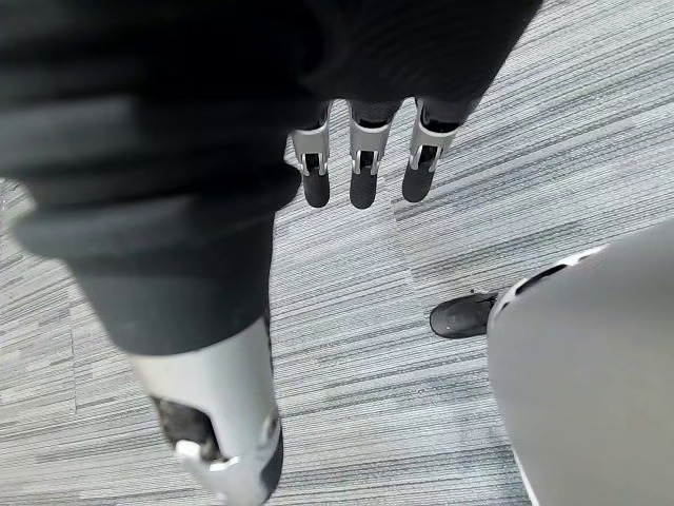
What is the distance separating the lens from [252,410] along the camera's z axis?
0.256ft

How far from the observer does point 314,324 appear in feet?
2.094

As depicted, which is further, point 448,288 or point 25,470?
point 25,470

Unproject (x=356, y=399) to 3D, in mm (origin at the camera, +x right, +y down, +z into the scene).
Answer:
(52, 251, 599)

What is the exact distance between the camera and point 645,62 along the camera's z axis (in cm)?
50.8

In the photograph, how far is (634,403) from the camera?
127 mm

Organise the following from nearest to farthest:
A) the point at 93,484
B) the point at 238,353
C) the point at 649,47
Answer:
the point at 238,353, the point at 649,47, the point at 93,484

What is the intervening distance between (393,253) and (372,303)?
0.335 ft

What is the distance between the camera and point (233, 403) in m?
0.074

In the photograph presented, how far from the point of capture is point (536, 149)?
54.3 centimetres

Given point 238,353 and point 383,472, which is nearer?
point 238,353

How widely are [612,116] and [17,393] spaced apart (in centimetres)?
153.8

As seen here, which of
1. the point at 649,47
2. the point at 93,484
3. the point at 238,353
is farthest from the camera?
the point at 93,484

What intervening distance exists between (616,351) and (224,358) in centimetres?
16.0

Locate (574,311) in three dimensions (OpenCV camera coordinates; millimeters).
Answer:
(116, 22, 150)

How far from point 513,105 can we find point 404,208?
0.255 meters

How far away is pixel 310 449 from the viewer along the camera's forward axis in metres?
0.617

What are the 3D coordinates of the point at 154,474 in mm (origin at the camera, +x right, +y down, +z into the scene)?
(-390, 468, 708)

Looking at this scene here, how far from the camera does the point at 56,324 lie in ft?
2.833

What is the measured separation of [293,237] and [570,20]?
0.636 metres

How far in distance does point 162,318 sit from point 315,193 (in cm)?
13.3

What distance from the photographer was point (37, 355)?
0.880 meters
